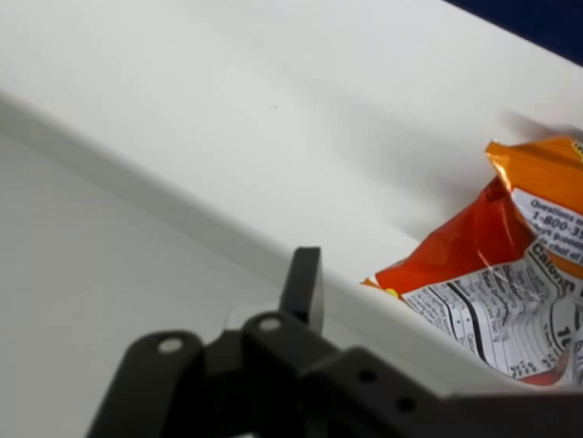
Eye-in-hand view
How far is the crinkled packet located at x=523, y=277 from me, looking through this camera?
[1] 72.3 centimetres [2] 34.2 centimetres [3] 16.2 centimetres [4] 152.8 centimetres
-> [3]
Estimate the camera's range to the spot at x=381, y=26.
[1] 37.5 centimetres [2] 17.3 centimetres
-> [2]
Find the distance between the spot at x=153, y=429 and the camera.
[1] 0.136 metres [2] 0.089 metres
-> [2]
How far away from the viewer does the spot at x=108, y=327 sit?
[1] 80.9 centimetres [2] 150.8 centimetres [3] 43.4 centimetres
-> [3]
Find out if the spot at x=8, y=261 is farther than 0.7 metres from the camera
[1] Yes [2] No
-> [2]
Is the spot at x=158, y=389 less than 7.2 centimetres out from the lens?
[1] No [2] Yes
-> [1]
